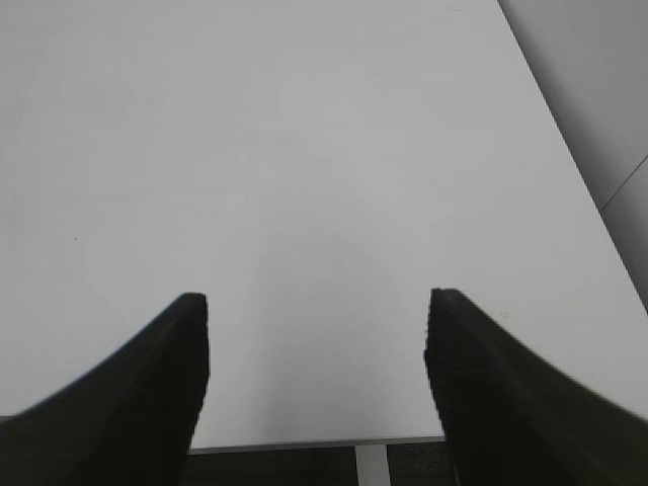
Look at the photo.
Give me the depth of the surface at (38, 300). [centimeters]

36.2 cm

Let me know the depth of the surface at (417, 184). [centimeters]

46.3 cm

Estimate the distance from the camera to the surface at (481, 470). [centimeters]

9.0 cm

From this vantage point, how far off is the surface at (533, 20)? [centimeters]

61.1 cm

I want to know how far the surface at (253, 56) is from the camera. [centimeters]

54.6 cm

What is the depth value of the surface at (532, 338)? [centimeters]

38.4 cm

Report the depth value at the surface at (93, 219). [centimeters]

40.6 cm

